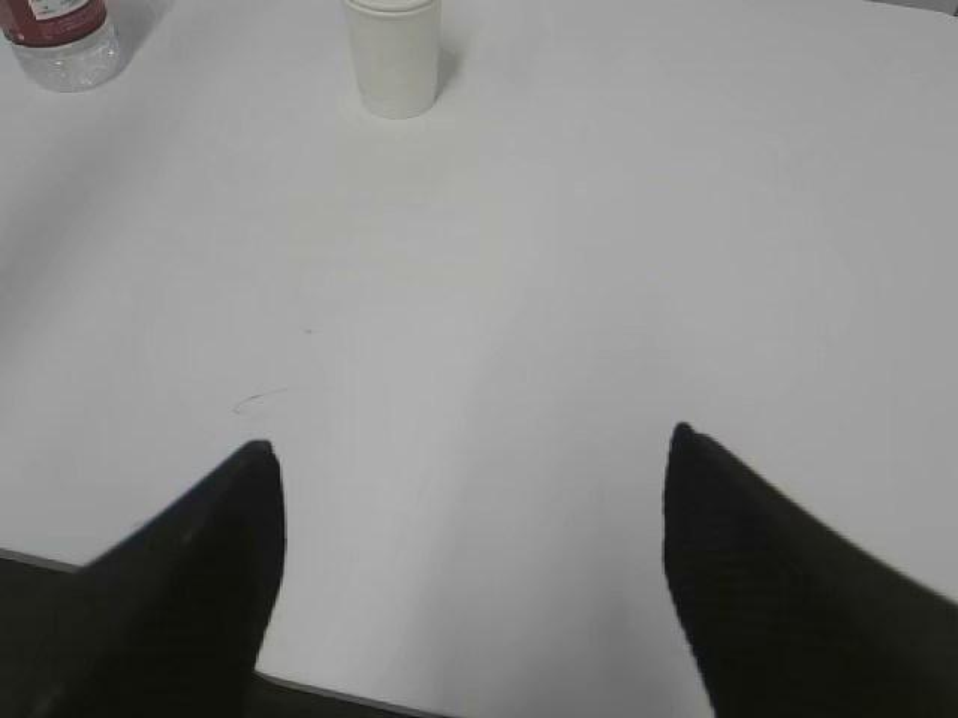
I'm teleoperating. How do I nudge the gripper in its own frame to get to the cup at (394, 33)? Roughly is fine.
40 millimetres to the left, 53 millimetres up and 369 millimetres forward
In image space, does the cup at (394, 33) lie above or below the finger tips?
above
